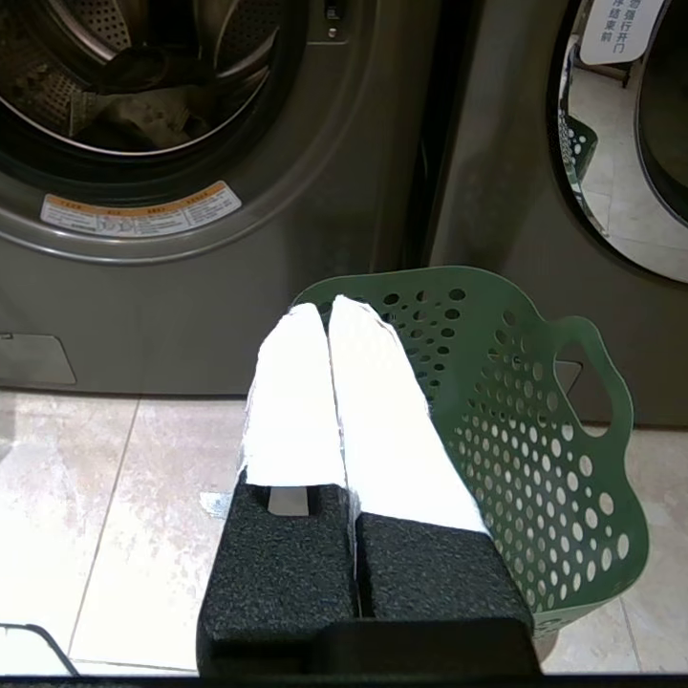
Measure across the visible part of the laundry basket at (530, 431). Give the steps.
True size ≈ 38.1 cm
Edges: (414, 270), (635, 578)
Size in the image = sqrt((635 - 414)^2 + (578 - 270)^2) = 379 px
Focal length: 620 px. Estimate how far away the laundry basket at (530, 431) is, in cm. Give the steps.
Depth = focal length * true size / size in the image = 620 * 38.1 / 379 = 62.3 cm
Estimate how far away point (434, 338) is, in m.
0.79
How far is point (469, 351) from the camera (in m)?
0.79
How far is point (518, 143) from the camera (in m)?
0.62
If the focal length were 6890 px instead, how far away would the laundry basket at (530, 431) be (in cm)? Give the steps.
Depth = focal length * true size / size in the image = 6890 * 38.1 / 379 = 692.6 cm
